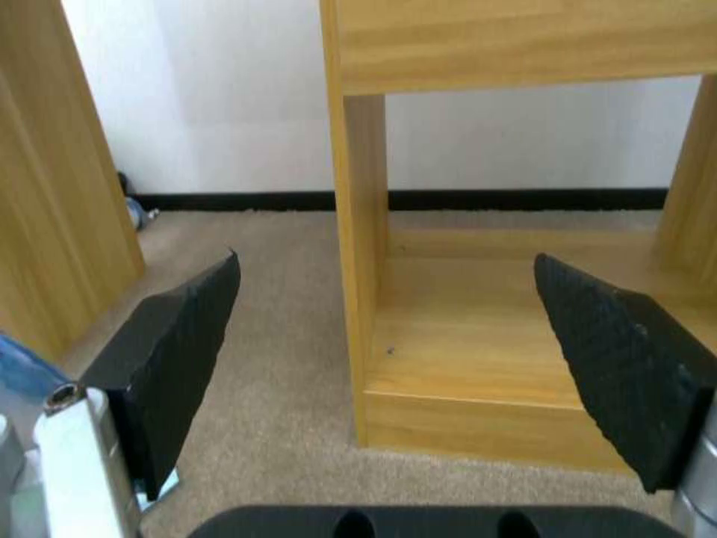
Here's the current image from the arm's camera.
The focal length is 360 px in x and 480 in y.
The image puts the spot at pixel column 503, row 487 at a depth of 20 in.
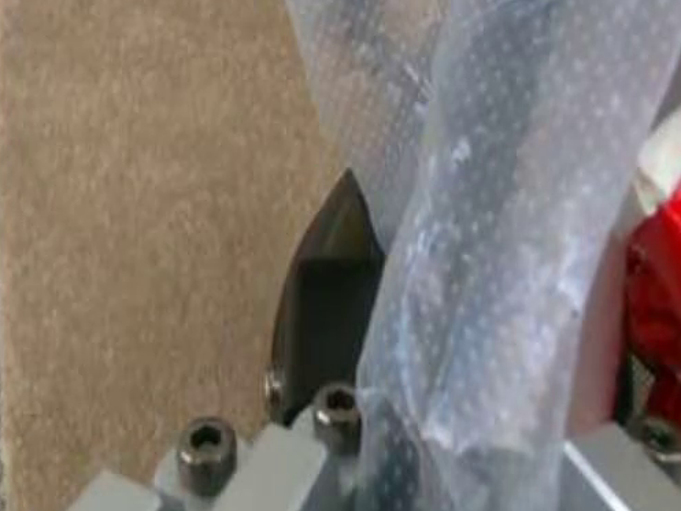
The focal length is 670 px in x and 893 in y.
The image puts the spot at pixel column 203, row 22 at a depth of 20 in.
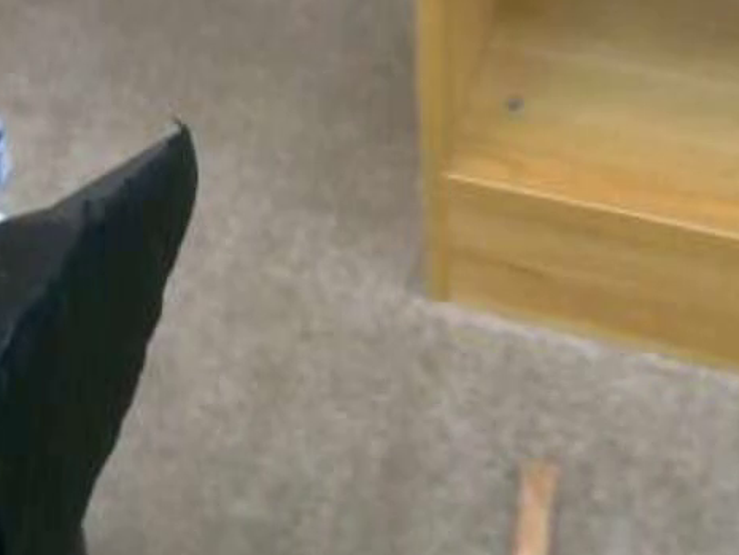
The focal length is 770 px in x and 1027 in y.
The image puts the spot at pixel column 80, row 417 at a depth of 4 in.
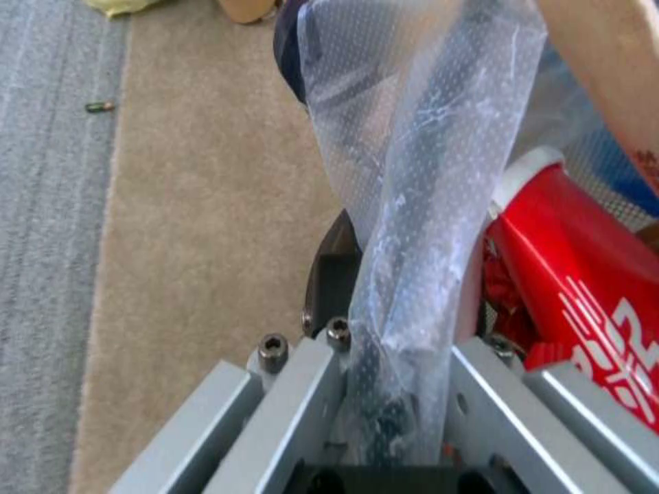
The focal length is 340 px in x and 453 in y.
The image puts the spot at pixel column 39, row 215 at a depth of 19 in.
